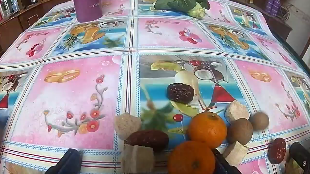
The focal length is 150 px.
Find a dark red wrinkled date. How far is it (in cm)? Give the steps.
Pixel: (147, 140)
Edges: (131, 134), (168, 144)
Size in pixels = √((168 - 131)² + (144 - 134)²) = 38 px
Real size ≈ 2.9 cm
Distance = focal length · real size / size in pixels = 150 · 2.9 / 38 = 11.4 cm
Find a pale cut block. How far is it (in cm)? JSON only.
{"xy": [137, 158], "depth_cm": 9.5}
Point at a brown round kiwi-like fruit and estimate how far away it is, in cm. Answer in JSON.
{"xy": [240, 131], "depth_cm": 10.2}
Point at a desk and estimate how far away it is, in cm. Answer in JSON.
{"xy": [77, 98], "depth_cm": 14.9}
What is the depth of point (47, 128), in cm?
12.6
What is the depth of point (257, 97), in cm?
15.2
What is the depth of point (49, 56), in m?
0.201
